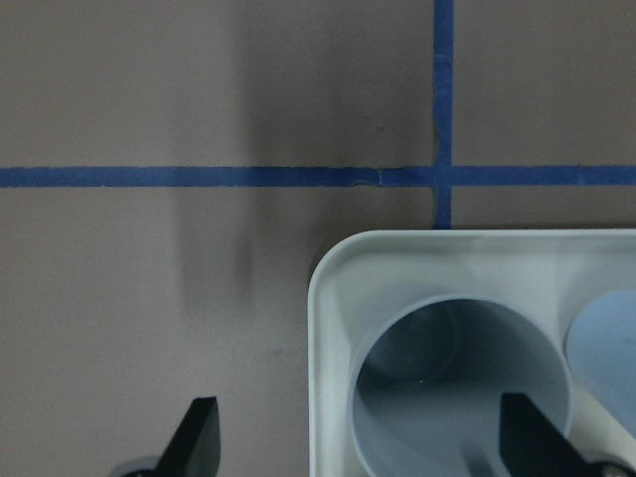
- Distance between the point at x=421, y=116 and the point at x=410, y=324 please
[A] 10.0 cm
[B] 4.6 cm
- [A]
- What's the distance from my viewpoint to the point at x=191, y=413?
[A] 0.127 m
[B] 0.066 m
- [A]
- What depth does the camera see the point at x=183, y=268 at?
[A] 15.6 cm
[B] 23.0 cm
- [B]
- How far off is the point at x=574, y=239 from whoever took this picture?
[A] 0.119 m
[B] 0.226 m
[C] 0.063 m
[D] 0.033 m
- [B]
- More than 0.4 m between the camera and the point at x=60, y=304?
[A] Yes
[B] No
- [B]
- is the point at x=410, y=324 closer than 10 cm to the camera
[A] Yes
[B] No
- [B]
